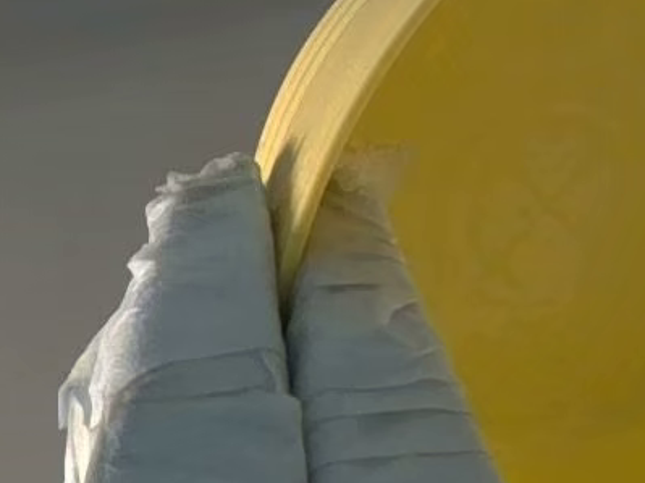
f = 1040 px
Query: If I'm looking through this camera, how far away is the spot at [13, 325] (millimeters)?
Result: 506 mm
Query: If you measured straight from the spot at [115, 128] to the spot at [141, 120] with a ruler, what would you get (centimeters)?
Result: 1.4 cm
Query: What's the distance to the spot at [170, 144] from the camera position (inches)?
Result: 21.3 in
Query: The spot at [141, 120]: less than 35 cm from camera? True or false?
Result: false
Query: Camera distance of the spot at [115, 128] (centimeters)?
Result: 51.8 cm
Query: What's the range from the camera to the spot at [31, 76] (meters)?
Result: 0.513 m
